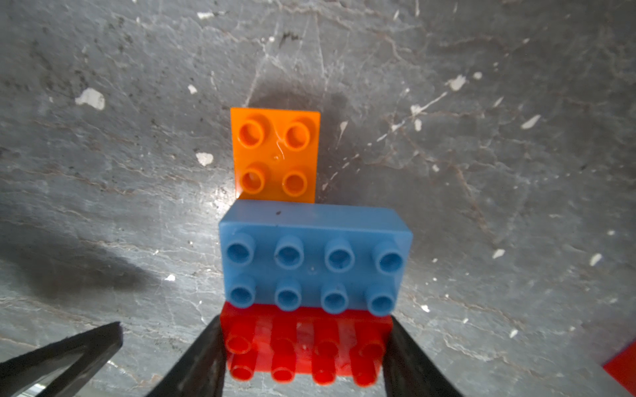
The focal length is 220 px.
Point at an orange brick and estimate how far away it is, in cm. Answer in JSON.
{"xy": [275, 137], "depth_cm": 8.0}
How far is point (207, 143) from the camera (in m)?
0.101
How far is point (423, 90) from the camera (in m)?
0.091
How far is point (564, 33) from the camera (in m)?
0.084
